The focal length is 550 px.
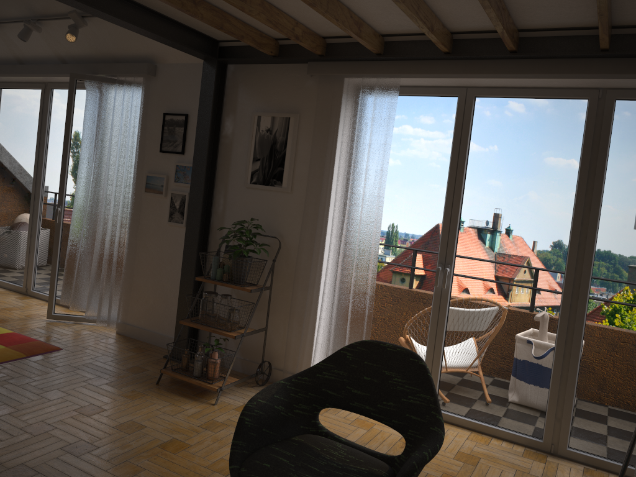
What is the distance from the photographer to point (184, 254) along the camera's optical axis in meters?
4.30

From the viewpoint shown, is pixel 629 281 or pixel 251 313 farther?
pixel 251 313

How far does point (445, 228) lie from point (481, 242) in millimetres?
252

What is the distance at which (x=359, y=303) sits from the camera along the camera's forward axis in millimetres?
3713

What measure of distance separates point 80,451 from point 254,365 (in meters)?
1.55

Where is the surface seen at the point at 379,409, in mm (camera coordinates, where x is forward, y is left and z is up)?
(2216, -246, -783)

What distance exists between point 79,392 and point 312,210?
6.31 ft

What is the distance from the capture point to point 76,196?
494cm

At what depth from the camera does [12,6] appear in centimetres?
490

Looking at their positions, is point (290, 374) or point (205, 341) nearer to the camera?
point (290, 374)

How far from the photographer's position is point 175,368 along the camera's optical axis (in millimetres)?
3778

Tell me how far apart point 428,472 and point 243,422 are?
139 cm

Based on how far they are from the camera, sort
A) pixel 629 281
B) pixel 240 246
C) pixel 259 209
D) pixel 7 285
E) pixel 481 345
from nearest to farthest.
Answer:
pixel 629 281, pixel 481 345, pixel 240 246, pixel 259 209, pixel 7 285

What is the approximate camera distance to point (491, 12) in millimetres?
2605

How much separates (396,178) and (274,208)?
3.05 feet

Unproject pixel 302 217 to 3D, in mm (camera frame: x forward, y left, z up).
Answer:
(3955, 109, -19)

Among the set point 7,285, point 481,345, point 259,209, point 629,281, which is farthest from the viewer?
point 7,285

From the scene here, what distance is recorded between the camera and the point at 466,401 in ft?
12.0

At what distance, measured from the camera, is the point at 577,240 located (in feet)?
11.0

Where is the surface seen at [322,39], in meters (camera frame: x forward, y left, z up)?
(3.75, -0.03, 1.20)

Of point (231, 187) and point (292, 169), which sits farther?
point (231, 187)

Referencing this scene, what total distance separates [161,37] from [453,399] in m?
3.11

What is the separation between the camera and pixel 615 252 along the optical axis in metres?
3.25
